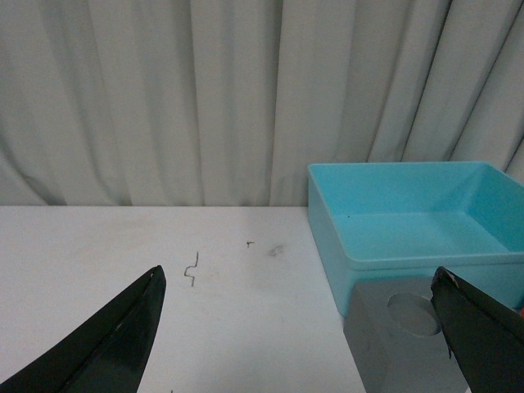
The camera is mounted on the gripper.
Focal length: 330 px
the round-recess cube @ column 393, row 353 left or right of hand: Right
forward gap from the fingertips along the approach axis to the round-recess cube @ column 393, row 353: 95 mm
fingers-to-round-recess cube @ column 393, row 353 vertical offset, tool frame: Down by 178 mm
